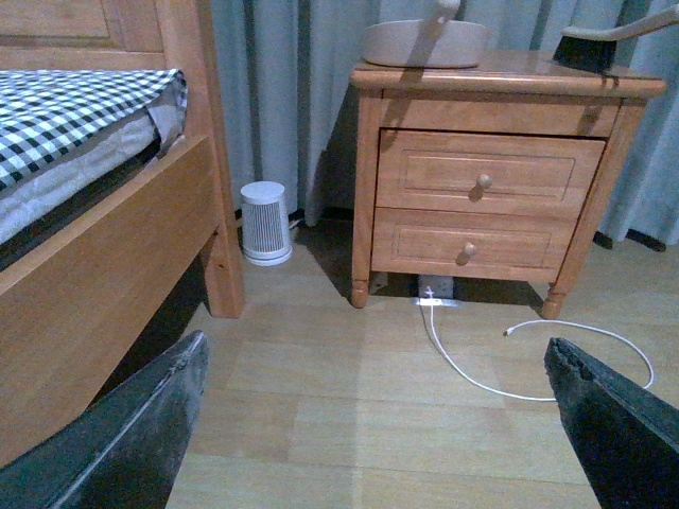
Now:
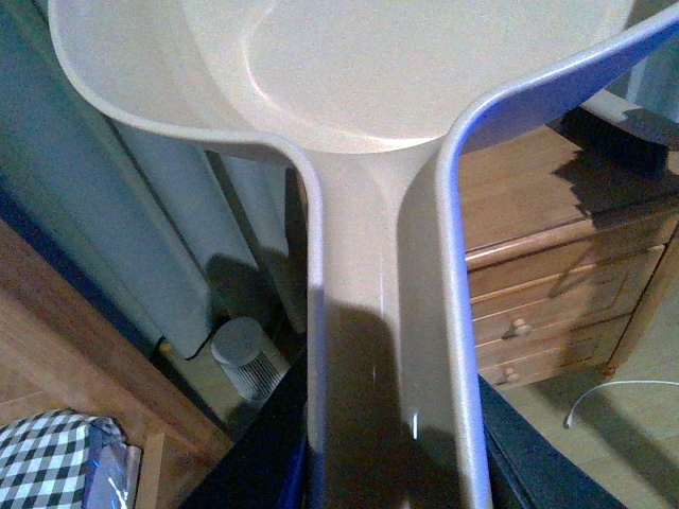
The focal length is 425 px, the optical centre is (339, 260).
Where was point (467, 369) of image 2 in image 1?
moved
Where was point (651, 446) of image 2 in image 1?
out of view
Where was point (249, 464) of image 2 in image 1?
on the gripper
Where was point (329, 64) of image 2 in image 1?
out of view
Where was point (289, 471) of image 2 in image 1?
on the gripper
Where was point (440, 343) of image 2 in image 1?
moved
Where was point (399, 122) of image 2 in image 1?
out of view
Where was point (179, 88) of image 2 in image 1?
out of view
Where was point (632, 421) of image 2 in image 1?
out of view
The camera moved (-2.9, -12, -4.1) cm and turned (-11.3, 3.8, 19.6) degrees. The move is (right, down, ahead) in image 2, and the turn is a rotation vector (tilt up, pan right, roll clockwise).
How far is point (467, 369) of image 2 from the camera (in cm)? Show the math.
Same point in image 1: it moved, so can't triangulate
Estimated depth: about 6.7 cm
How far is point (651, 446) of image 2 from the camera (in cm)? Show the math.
Same point in image 1: out of view, so can't triangulate
Estimated depth: about 73.2 cm
